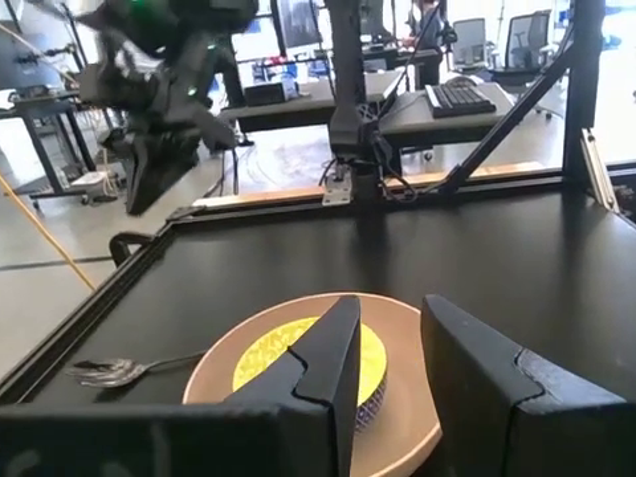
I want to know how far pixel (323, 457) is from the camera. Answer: Roughly 55 mm.
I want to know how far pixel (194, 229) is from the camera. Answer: Roughly 828 mm.
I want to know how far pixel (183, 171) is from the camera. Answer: Roughly 460 mm.
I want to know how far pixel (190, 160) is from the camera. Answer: Roughly 460 mm.
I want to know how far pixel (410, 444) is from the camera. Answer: Roughly 311 mm.
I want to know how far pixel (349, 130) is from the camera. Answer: Roughly 719 mm.
